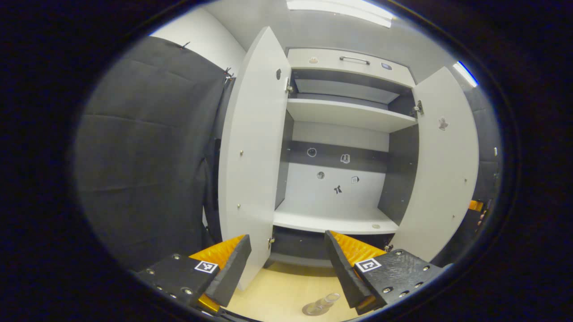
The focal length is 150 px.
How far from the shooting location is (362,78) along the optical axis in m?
0.390

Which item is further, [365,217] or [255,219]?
[365,217]

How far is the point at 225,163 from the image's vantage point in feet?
0.600

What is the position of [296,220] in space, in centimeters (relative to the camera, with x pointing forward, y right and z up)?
(46.8, 3.6, -23.7)

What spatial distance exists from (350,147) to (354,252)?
63.0 cm

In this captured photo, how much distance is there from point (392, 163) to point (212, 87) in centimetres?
135.5

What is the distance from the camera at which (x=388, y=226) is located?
38.6 centimetres

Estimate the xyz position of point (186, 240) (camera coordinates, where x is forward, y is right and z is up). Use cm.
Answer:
(68.4, -73.0, -64.4)

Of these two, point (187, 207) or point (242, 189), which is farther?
point (187, 207)

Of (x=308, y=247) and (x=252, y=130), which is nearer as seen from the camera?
(x=252, y=130)

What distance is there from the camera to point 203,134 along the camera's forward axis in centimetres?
89.9

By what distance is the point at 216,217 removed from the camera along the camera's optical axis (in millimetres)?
928

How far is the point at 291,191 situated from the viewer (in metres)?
0.716

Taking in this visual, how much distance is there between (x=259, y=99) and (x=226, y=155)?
0.144 m

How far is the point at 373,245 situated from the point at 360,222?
209mm

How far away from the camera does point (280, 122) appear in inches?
15.24

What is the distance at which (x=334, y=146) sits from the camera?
0.656 m
